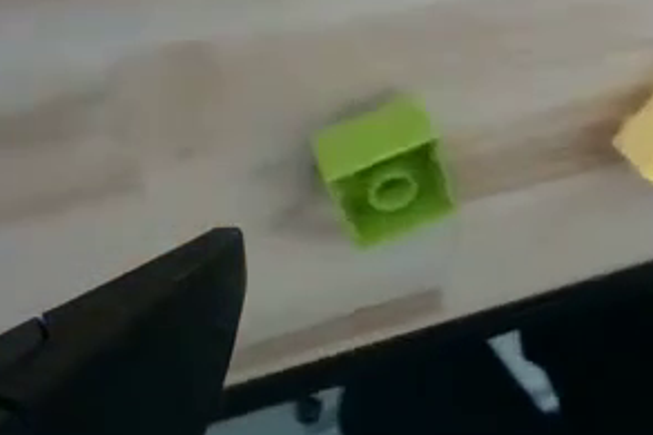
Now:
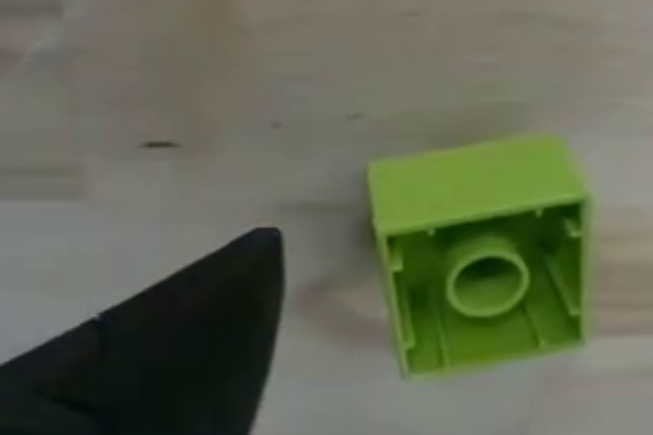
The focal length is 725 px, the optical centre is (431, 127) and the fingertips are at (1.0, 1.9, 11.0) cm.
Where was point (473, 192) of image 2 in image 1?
[373, 146]
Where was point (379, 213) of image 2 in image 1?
[324, 168]
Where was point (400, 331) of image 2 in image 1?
[349, 228]
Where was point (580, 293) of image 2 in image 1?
[445, 188]
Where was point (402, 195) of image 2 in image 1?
[335, 154]
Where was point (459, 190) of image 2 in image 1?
[366, 146]
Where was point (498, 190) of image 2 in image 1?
[386, 143]
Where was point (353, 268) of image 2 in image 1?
[313, 195]
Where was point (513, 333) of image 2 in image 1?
[416, 215]
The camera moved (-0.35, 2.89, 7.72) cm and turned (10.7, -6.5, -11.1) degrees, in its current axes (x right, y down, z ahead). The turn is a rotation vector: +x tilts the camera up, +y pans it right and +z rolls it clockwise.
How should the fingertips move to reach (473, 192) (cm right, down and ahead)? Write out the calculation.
Match in image 1: (373, 146)
Lens distortion: small
Without the rotation = (373, 146) rotated by (-10.7, 6.5, 11.1) degrees = (439, 279)
Disparity in y = 279 - 192 = 87 px
Pixels from centre = 279 - 127 = 152 px
Depth = (focal length * move down - pixels from centre * move ahead) / disparity = (725 * 2.89 - 152 * 7.72) / 87 = (2095.25 - 1173.44) / 87 = 921.81 / 87 = 10.6 cm
Right of the camera = (x - centre x) * depth / focal length = (473 - 431) * 10.6 / 725 = 0.6 cm
Down from the camera = (y - centre y) * depth / focal length = (192 - 127) * 10.6 / 725 = 1.0 cm
From the fingertips = (right, down, depth) - fingertips = (0.6, 1.0, 10.6) - (1.0, 1.9, 11.0) = (-0.4, -0.9, -0.4) cm
Between the fingers? yes
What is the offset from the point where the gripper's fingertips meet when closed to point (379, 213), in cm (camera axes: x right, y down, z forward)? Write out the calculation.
Match in image 1: (324, 168)
Lens distortion: small
Without the rotation = (324, 168) rotated by (-10.7, 6.5, 11.1) degrees = (386, 291)
Disparity in y = 291 - 213 = 78 px
Pixels from centre = 291 - 127 = 164 px
Depth = (focal length * move down - pixels from centre * move ahead) / disparity = (725 * 2.89 - 164 * 7.72) / 78 = (2095.25 - 1266.08) / 78 = 829.17 / 78 = 10.6 cm
Right of the camera = (x - centre x) * depth / focal length = (379 - 431) * 10.6 / 725 = -0.8 cm
Down from the camera = (y - centre y) * depth / focal length = (213 - 127) * 10.6 / 725 = 1.3 cm
From the fingertips = (right, down, depth) - fingertips = (-0.8, 1.3, 10.6) - (1.0, 1.9, 11.0) = (-1.8, -0.6, -0.4) cm
Between the fingers? yes
